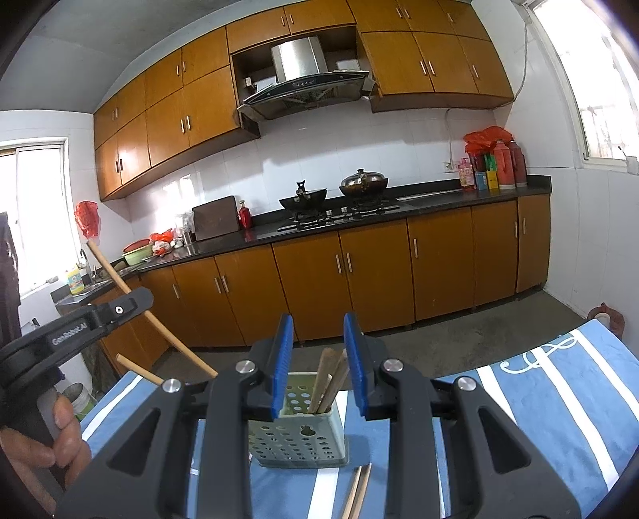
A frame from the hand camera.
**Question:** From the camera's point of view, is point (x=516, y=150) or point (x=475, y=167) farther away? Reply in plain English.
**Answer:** Point (x=475, y=167) is further away.

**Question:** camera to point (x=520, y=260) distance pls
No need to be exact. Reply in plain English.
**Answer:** Approximately 123 centimeters.

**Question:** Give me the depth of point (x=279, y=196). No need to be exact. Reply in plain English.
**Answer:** It's about 182 centimeters away.

